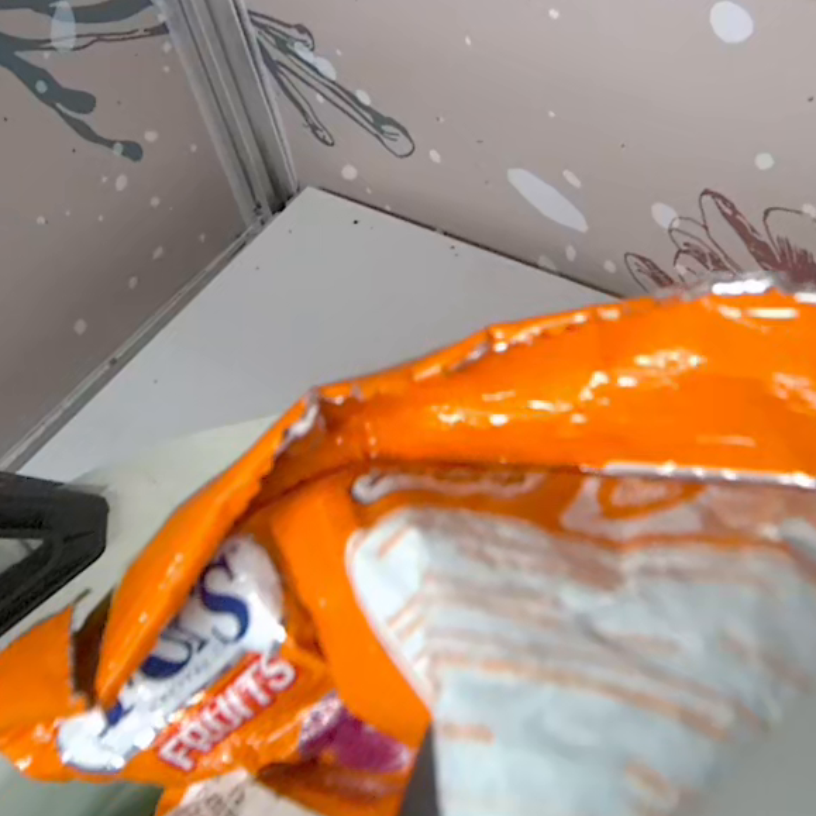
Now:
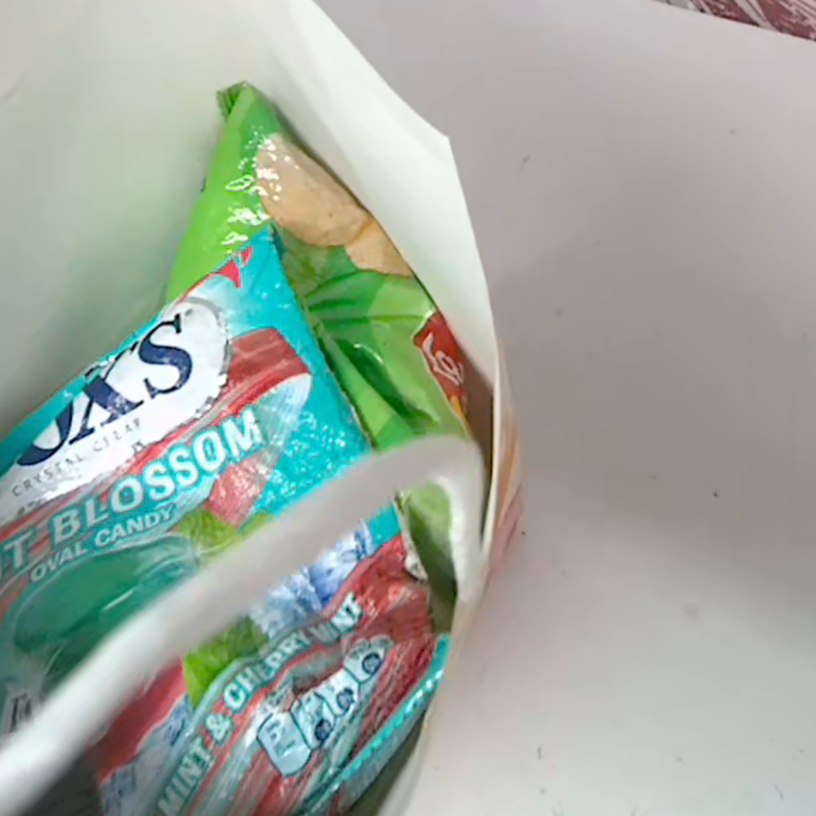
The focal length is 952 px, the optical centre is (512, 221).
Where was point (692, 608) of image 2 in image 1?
out of view
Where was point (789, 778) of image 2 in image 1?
out of view
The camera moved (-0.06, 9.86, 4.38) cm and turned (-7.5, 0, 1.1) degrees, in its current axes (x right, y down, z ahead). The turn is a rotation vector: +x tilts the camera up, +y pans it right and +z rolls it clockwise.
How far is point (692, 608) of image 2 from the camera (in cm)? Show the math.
Match in image 1: out of view, so can't triangulate
Depth by eye ≈ 36.9 cm
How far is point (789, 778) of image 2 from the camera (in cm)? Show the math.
Match in image 1: out of view, so can't triangulate
Depth by eye ≈ 32.9 cm
